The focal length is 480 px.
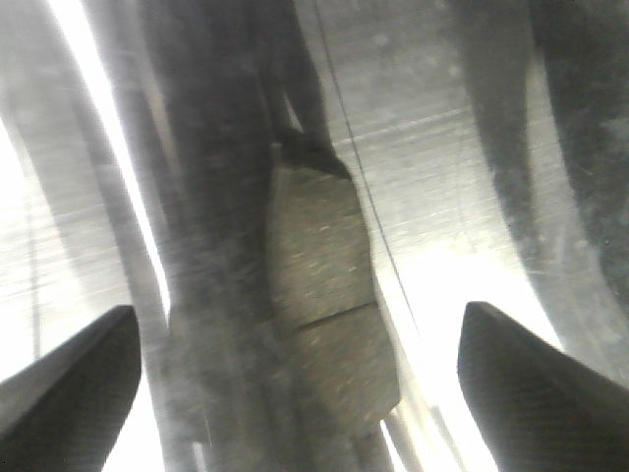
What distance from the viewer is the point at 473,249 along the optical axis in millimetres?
188

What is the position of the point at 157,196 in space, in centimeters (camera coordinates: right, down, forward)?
(-4.9, -0.6, 16.5)

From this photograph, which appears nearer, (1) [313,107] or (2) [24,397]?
(2) [24,397]

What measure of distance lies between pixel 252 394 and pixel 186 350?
30 millimetres

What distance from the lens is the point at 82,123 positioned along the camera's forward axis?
157 millimetres

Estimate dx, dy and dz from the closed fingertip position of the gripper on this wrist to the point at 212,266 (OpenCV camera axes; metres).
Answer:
(-0.032, -0.011, 0.051)

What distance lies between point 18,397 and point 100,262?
93mm

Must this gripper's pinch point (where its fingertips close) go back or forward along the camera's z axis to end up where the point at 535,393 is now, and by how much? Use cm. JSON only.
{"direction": "back", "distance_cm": 3.3}

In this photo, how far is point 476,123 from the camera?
178 mm

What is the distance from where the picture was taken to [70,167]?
159 millimetres

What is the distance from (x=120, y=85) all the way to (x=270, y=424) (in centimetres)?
13.3

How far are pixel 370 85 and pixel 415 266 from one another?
7.0 centimetres

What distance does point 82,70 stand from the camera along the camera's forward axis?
0.504 ft

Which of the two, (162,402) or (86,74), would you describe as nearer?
(86,74)

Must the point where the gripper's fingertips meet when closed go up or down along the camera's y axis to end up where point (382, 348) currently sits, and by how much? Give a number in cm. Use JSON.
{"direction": "down", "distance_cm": 2.1}

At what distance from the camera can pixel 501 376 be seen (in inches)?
3.91

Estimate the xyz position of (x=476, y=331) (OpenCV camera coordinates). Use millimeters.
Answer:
(39, 27, 111)

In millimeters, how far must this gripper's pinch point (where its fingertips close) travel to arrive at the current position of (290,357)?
63

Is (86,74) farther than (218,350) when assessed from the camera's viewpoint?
No

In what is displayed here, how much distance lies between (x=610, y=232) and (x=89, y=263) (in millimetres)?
198

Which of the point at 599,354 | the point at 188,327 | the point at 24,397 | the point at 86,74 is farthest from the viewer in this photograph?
the point at 599,354

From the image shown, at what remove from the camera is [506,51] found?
0.573 ft

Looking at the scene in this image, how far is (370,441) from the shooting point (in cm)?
19.9

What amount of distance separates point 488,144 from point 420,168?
0.027 metres

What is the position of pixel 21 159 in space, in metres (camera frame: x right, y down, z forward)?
(-0.089, -0.017, 0.156)

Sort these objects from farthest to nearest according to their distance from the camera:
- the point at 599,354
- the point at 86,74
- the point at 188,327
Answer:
the point at 599,354 > the point at 188,327 > the point at 86,74

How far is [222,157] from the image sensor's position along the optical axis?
16.4cm
